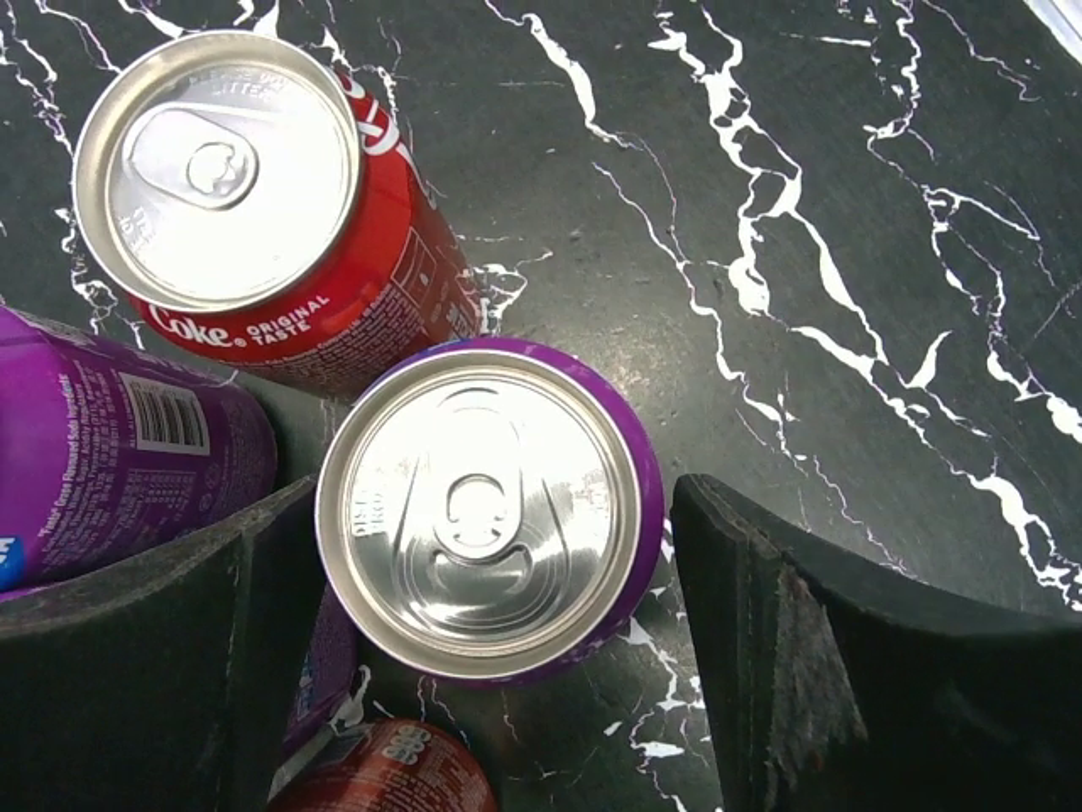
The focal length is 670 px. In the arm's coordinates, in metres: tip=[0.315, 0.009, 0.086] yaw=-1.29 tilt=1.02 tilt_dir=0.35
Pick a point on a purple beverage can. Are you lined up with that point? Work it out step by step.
Purple beverage can: at (328, 669)
Going straight down, the gripper lands at: (506, 487)
Error right in the picture ≈ -0.061 m
Error up in the picture ≈ -0.053 m
Picture right, in the arm's axes = (cos(yaw), sin(yaw)) = (cos(-1.29), sin(-1.29)) = (0.277, -0.961)
Picture up, in the arm's axes = (-sin(yaw), cos(yaw)) = (0.961, 0.277)
Move = error right * picture right + error up * picture up = -0.061 * (0.277, -0.961) + (-0.053) * (0.961, 0.277) = (-0.068, 0.044) m
Goal = tip + move = (0.315, 0.009) + (-0.068, 0.044) = (0.247, 0.053) m
Length of the move = sqrt((-0.068)^2 + 0.044^2) = 0.081 m
Lined up (within 0.02 m)? 0.081 >= 0.02, so no
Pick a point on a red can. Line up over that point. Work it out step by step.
Red can: at (254, 202)
Going straight down, the gripper lands at: (506, 487)
Error right in the picture ≈ -0.041 m
Error up in the picture ≈ 0.049 m
Picture right, in the arm's axes = (cos(yaw), sin(yaw)) = (cos(-1.29), sin(-1.29)) = (0.277, -0.961)
Picture up, in the arm's axes = (-sin(yaw), cos(yaw)) = (0.961, 0.277)
Move = error right * picture right + error up * picture up = -0.041 * (0.277, -0.961) + 0.049 * (0.961, 0.277) = (0.036, 0.053) m
Goal = tip + move = (0.315, 0.009) + (0.036, 0.053) = (0.351, 0.062) m
Length of the move = sqrt(0.036^2 + 0.053^2) = 0.064 m
Lined up before moving (within 0.02 m)? 0.064 >= 0.02, so no
